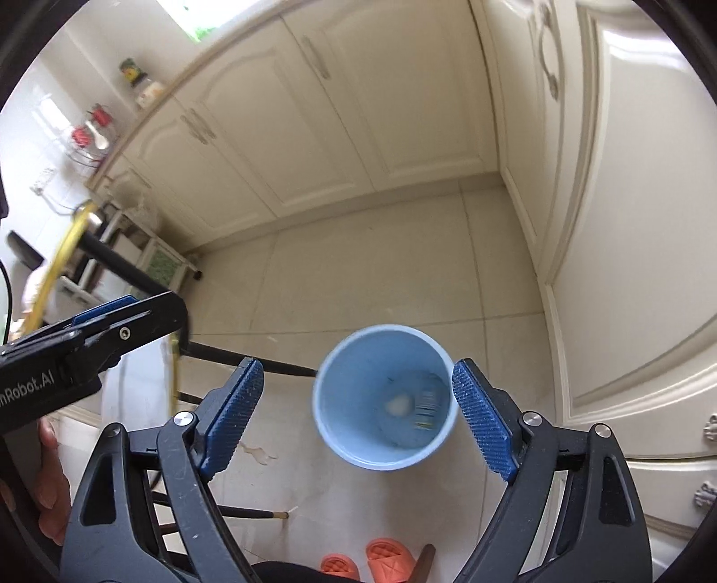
camera range to the spot at pixel (312, 417) = 636 mm
the spot at pixel (529, 470) z distance from camera = 45 mm
d(the spot at pixel (312, 417), the spot at pixel (436, 94)) = 843 mm
est. distance the spot at pixel (252, 74) to the spot at pixel (456, 244) = 693 mm
viewer distance to the spot at pixel (151, 219) = 875 mm
